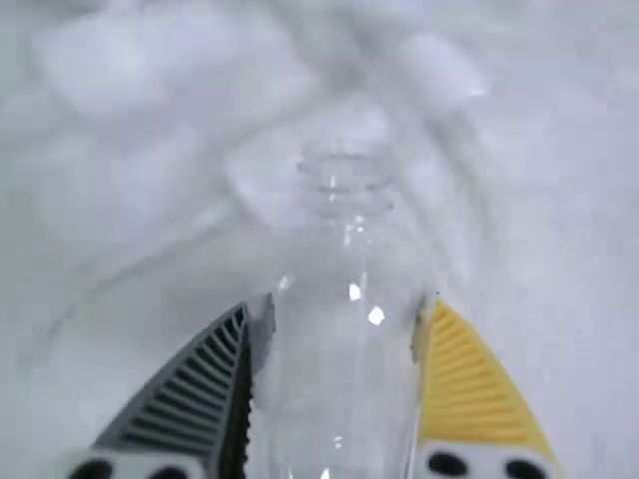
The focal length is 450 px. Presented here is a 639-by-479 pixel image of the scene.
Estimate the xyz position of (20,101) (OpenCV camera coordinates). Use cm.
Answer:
(-8.5, -4.0, 12.7)

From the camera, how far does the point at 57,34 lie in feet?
0.40

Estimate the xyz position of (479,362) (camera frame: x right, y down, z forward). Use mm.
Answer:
(39, 29, 110)

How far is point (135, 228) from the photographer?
144 mm

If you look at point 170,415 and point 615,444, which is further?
point 615,444

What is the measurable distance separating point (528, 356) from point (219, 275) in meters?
0.11

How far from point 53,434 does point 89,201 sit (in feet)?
0.33

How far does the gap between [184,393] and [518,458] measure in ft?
0.22

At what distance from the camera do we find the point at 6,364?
0.16 meters

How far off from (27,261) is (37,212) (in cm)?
1.9

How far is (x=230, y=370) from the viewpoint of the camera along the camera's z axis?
10.5cm

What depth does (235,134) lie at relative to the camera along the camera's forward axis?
0.434ft

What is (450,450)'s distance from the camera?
81 millimetres

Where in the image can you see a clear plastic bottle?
(344, 200)

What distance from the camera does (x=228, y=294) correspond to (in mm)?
154

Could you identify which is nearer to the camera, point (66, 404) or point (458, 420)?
point (458, 420)

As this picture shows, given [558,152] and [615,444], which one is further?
[615,444]

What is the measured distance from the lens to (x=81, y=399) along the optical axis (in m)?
0.17
